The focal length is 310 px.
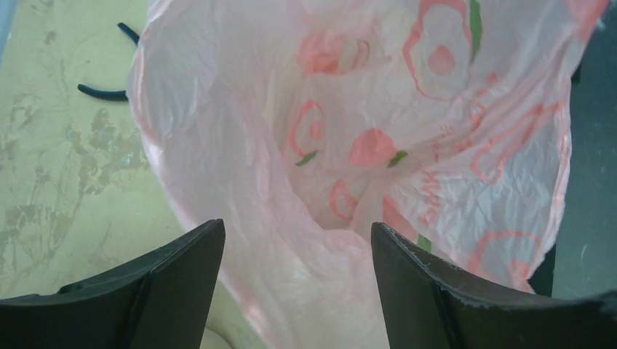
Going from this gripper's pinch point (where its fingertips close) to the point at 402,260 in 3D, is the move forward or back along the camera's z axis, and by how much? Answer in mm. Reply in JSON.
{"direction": "back", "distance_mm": 48}

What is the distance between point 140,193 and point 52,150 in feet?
0.513

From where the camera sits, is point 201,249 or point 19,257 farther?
point 19,257

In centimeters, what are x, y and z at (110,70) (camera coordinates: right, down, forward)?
(-30.2, -15.8, 46.0)

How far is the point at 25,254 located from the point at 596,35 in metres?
0.828

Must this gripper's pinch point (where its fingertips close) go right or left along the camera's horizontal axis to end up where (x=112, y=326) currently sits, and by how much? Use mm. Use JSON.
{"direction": "left", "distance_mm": 34}

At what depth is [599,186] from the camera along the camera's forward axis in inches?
14.90

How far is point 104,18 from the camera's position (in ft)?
1.547

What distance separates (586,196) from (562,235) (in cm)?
5.7

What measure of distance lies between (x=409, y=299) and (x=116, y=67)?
0.527m

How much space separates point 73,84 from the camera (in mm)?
462

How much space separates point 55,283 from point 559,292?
2.141ft

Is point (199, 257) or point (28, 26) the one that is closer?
point (199, 257)

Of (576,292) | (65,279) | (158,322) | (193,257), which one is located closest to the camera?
(158,322)

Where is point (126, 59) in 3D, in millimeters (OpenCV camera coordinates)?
(-278, -175, 460)

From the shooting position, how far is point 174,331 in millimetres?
96

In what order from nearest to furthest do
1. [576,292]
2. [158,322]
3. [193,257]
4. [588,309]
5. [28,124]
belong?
[588,309] → [158,322] → [193,257] → [576,292] → [28,124]

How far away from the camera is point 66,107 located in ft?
1.505

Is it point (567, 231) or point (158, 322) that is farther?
point (567, 231)

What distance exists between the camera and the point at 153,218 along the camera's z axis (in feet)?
1.402

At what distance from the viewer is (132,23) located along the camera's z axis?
18.34 inches

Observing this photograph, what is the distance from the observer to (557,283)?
0.370 metres

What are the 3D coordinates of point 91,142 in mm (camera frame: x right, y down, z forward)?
(-322, -51, 449)

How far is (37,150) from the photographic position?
45.4 centimetres

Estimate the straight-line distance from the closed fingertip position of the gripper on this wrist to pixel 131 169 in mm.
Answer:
384

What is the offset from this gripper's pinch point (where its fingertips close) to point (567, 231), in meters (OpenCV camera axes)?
(0.316, 0.042, 0.227)
